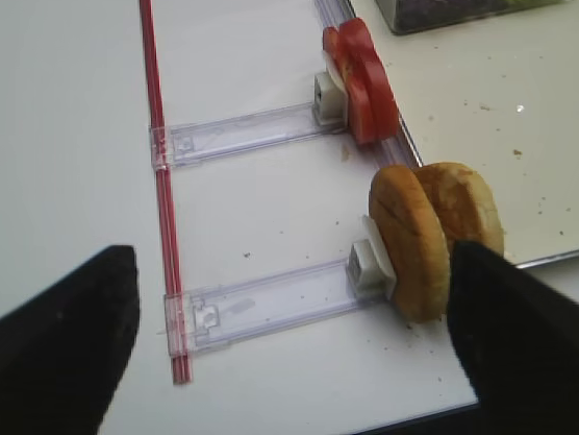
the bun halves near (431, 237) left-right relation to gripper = right
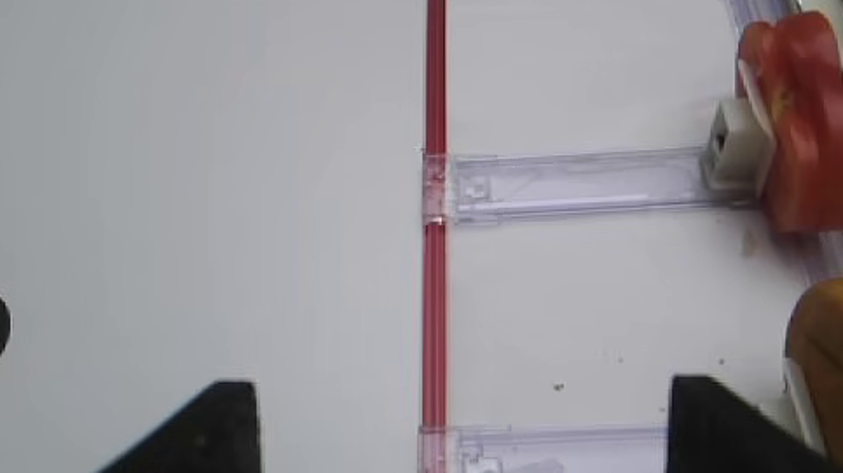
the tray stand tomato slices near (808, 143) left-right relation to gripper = right
